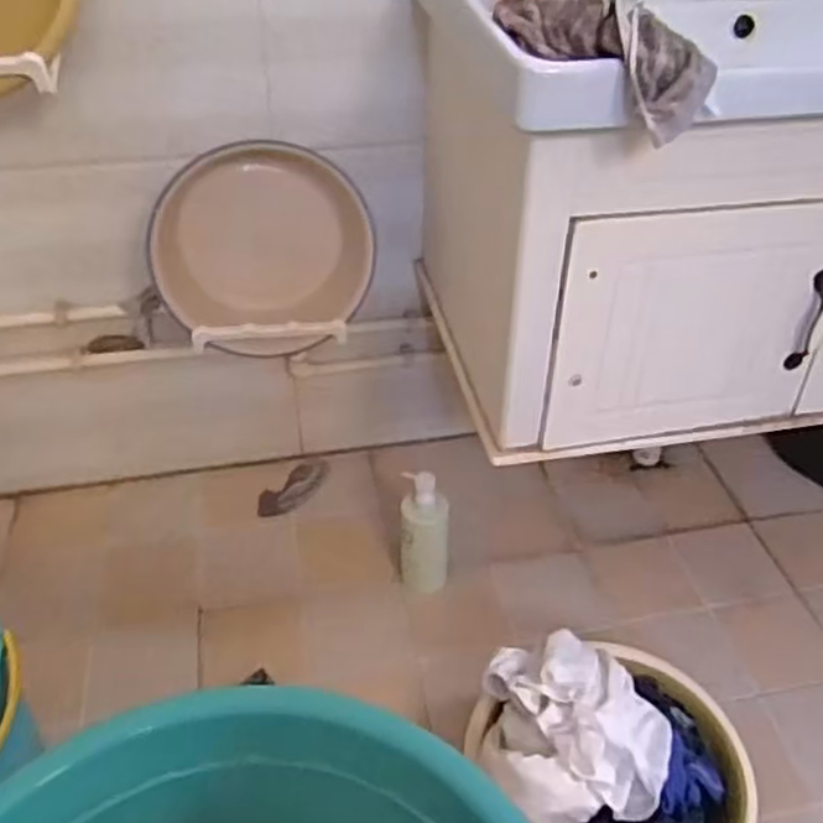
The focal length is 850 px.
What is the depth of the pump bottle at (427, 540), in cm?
127.4
